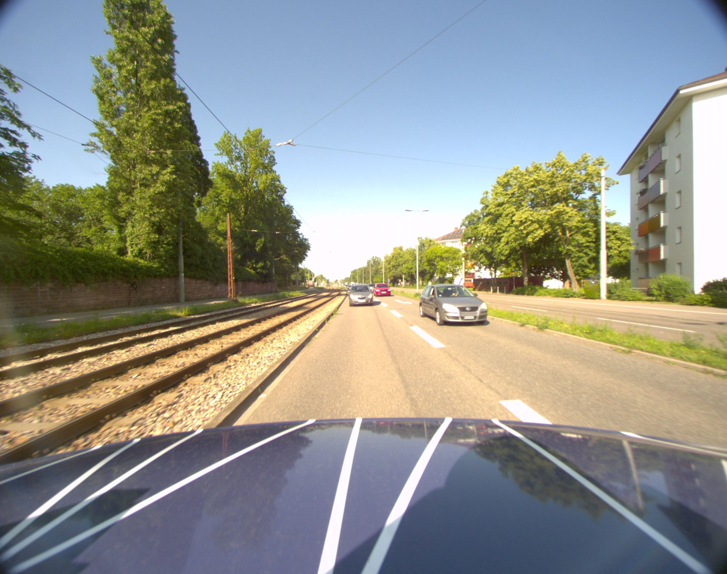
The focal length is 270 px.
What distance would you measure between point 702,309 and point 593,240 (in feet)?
29.5

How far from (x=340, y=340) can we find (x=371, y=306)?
1213cm

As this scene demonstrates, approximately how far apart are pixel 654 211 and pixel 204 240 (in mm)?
40296

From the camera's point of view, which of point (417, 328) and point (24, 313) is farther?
point (24, 313)

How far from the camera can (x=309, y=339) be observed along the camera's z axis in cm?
786

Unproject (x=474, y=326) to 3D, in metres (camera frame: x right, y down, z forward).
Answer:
(4.16, 1.49, 10.07)

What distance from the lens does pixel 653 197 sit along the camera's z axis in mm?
23288

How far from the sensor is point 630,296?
18.3 m

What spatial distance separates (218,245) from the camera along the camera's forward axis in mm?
27772

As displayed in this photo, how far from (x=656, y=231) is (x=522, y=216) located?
12.3 m

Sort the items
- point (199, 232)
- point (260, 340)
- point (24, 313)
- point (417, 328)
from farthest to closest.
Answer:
point (199, 232) → point (24, 313) → point (417, 328) → point (260, 340)

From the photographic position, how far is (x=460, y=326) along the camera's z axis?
10259 millimetres

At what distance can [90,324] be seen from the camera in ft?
32.0

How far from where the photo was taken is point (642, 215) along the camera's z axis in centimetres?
2704

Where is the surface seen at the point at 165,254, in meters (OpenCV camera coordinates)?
(-14.55, -2.38, 19.14)

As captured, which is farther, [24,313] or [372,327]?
[24,313]

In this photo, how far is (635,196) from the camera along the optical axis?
29.0 meters

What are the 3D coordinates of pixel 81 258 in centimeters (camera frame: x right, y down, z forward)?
(-1509, -154, 1385)

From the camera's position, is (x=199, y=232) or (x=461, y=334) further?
(x=199, y=232)

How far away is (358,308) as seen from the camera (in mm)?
17935

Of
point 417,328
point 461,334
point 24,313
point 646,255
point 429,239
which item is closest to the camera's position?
point 461,334

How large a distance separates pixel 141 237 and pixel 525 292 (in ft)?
114

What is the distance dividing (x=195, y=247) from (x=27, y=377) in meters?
20.0
